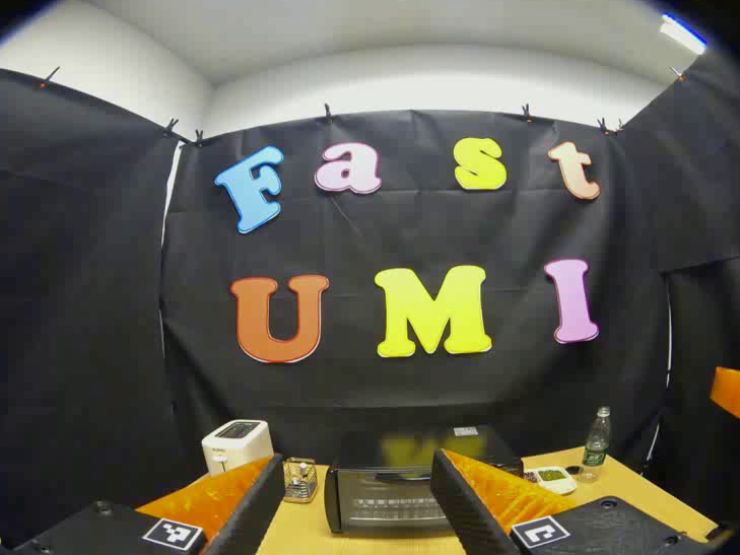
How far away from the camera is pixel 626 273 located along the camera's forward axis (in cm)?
82.1

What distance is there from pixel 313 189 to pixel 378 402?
2.529 feet

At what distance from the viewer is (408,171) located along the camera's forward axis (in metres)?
1.02

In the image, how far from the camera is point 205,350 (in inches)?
35.00

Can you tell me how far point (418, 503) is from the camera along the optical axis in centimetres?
39.9

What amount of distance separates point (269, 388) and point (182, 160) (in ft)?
3.33

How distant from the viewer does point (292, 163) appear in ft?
3.40

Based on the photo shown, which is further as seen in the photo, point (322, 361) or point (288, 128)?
point (288, 128)

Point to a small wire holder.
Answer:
[299,480]

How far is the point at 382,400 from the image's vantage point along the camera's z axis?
838 mm

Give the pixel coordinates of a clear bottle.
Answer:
(596, 442)

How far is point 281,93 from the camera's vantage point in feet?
3.96

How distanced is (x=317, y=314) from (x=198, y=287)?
405 mm

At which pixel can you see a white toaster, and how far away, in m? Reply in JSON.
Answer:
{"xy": [237, 442], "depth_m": 0.567}

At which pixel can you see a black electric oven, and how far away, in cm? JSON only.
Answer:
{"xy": [394, 487], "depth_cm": 40.6}

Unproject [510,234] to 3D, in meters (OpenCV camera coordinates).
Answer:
(0.445, -0.164, 0.963)

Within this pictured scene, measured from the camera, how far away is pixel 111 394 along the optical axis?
636 mm

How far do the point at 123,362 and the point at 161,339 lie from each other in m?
0.16

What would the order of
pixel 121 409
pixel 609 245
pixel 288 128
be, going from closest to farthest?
pixel 121 409
pixel 609 245
pixel 288 128

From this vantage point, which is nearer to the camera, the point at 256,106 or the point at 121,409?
the point at 121,409

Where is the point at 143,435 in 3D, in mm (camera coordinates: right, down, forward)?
(-684, 513, 682)
